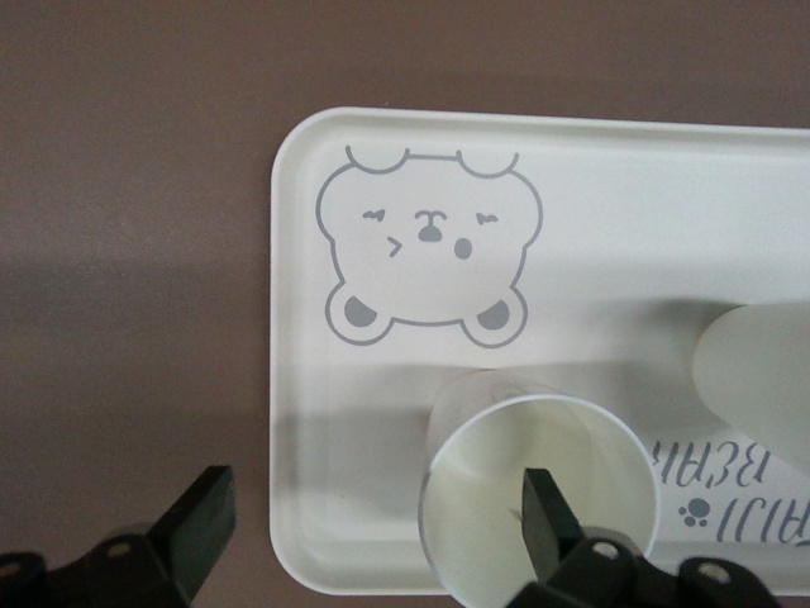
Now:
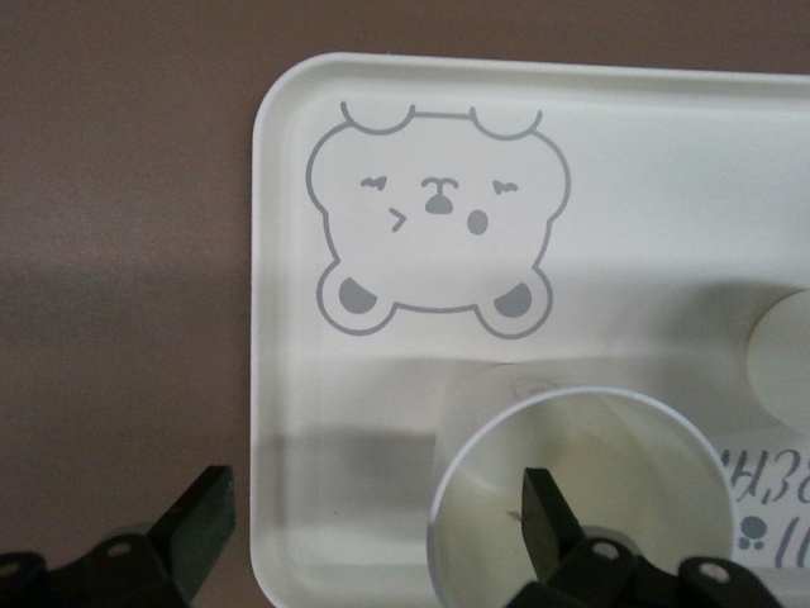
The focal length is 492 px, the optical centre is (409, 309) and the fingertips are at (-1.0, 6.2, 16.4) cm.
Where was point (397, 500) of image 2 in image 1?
[393, 484]
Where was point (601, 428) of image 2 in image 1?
[564, 427]
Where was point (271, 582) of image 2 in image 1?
[287, 552]
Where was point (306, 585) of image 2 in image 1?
[317, 557]
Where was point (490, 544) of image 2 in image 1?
[472, 521]
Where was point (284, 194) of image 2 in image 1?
[297, 226]
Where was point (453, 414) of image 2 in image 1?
[441, 412]
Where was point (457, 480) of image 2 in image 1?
[443, 467]
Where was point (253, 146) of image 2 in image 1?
[272, 185]
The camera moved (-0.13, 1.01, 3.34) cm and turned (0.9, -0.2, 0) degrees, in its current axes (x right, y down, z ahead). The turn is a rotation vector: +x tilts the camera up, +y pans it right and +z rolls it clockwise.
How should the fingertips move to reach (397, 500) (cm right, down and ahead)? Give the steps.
Same point in image 1: (393, 484)
Lens distortion: small
Corrected for the turn = (393, 484) rotated by (-0.9, 0.2, 0) degrees = (395, 493)
Shift in y = 493 − 500 = -7 px, too small to triangulate
Depth by eye ≈ 20.1 cm
Right of the camera = (x − centre x) × depth ÷ focal length = (397 − 409) × 20.1 ÷ 492 = -0.5 cm
Down from the camera = (y − centre y) × depth ÷ focal length = (500 − 309) × 20.1 ÷ 492 = 7.8 cm
From the fingertips = (right, down, depth) − fingertips = (-0.5, 7.8, 20.1) − (-1.0, 6.2, 16.4) = (0.5, 1.6, 3.7) cm
Is that point where the fingertips would close? no
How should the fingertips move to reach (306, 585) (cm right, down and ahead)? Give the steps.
Same point in image 1: (317, 557)
Lens distortion: small
Corrected for the turn = (317, 557) rotated by (-0.9, 0.2, 0) degrees = (318, 567)
Shift in y = 567 − 585 = -18 px
Pixels from centre = 567 − 309 = 258 px
Depth = (focal length × move down − pixels from centre × move ahead) ÷ shift = (492 × 1.01 − 258 × 3.34) ÷ (-18) = (496.92 − 861.72) ÷ (-18) = -364.8 ÷ (-18) = 20.3 cm
Right of the camera = (x − centre x) × depth ÷ focal length = (306 − 409) × 20.3 ÷ 492 = -4.2 cm
Down from the camera = (y − centre y) × depth ÷ focal length = (585 − 309) × 20.3 ÷ 492 = 11.4 cm
From the fingertips = (right, down, depth) − fingertips = (-4.2, 11.4, 20.3) − (-1.0, 6.2, 16.4) = (-3.2, 5.2, 3.9) cm
Is that point where the fingertips would close? no
